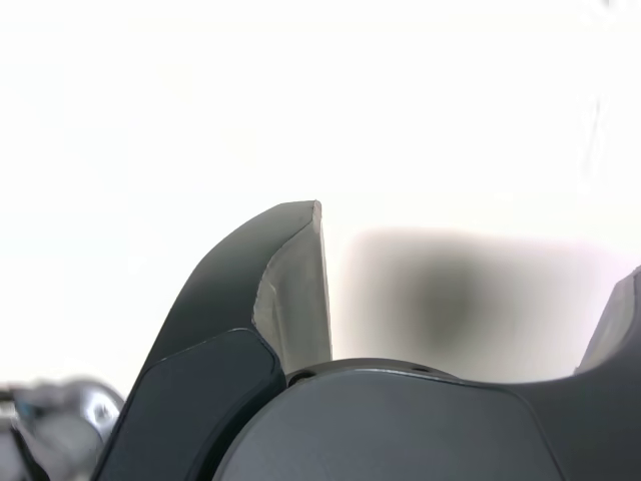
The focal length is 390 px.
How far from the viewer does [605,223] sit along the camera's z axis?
0.28 metres

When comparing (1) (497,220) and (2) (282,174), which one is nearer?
(1) (497,220)

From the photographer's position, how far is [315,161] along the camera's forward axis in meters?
0.31

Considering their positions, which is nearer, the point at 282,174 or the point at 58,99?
the point at 282,174

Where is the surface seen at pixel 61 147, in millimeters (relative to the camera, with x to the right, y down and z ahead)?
(-230, -84, 348)

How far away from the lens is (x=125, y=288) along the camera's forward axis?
0.36m

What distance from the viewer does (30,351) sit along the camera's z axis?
39.2 cm

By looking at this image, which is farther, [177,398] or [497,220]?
[497,220]

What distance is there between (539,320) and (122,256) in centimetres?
35.4

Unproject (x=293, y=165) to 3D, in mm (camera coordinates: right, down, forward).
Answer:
(-19, -60, 311)

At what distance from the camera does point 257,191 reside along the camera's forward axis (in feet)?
1.05

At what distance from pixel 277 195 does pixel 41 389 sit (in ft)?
1.02

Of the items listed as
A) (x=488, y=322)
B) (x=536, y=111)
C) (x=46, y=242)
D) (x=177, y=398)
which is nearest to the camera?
(x=177, y=398)

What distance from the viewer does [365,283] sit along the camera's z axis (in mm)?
316

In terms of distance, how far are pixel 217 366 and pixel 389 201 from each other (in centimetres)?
25.0

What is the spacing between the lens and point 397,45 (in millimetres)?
283

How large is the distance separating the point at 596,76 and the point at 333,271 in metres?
0.23

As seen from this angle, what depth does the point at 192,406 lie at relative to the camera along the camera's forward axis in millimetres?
63

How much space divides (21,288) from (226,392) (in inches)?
16.58

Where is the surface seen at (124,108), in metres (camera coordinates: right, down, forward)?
(-0.164, -0.113, 0.331)

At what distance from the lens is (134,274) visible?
1.165 feet

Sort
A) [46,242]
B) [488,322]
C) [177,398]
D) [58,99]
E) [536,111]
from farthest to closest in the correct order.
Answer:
[46,242] > [58,99] > [488,322] > [536,111] > [177,398]

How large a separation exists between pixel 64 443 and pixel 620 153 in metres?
0.49
